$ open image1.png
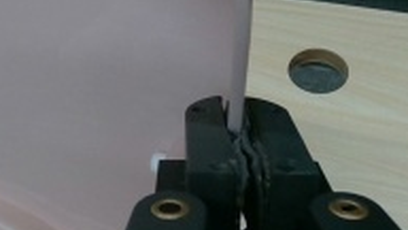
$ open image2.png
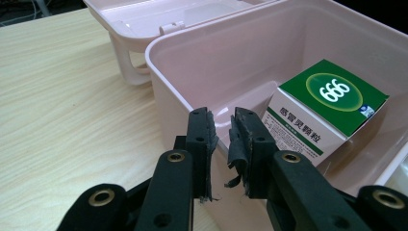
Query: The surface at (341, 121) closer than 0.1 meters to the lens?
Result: No
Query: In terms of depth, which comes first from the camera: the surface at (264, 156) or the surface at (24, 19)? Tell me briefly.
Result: The surface at (264, 156) is the nearer one.
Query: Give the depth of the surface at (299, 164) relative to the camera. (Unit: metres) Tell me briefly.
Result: The surface at (299, 164) sits about 0.067 meters away.
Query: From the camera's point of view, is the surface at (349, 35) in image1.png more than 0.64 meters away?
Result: No
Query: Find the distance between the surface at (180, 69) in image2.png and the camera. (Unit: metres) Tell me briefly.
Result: 0.186 meters.
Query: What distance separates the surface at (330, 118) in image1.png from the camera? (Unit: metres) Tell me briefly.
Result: About 0.362 meters.
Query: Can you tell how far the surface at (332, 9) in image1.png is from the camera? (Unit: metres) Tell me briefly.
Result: Maybe 0.431 meters.
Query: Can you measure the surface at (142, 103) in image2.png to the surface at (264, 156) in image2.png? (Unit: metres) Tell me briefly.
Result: Just about 0.234 meters.
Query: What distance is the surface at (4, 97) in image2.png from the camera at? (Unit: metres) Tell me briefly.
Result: Roughly 0.271 meters.
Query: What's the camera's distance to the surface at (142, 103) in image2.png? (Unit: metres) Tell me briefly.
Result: 0.283 meters or so.
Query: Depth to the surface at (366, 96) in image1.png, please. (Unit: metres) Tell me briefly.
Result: 0.370 meters or so.
